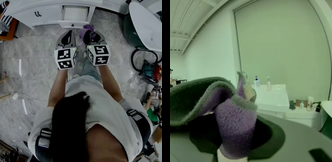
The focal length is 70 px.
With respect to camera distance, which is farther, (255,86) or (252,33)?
(252,33)

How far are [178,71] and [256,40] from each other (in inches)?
165.41

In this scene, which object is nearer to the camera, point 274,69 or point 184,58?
point 274,69

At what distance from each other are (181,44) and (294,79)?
4345 millimetres

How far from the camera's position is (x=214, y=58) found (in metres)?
1.26

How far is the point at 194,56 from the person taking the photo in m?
1.74

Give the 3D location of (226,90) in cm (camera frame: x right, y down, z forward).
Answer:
(-2.9, 1.1, 7.4)

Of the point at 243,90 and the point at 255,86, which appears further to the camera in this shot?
the point at 255,86

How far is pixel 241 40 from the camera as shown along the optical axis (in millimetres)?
1125

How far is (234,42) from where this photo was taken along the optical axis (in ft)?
3.52

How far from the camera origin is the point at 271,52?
0.98 metres

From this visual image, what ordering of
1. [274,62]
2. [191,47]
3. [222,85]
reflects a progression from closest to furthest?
[222,85] < [274,62] < [191,47]

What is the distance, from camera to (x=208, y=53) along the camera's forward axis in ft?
4.40

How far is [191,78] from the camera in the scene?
2.07m

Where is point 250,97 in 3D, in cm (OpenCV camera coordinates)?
(-0.1, 2.0, 8.1)

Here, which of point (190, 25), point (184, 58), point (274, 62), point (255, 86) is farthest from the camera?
point (184, 58)

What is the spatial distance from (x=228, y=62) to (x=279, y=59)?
852mm

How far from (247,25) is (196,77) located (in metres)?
2.22

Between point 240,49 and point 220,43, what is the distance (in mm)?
456

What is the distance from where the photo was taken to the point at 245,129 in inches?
2.50

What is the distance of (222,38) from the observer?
3.620ft

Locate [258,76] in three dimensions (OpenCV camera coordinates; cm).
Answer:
(13.8, -7.7, 112.3)

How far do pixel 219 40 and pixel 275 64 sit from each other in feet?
3.91
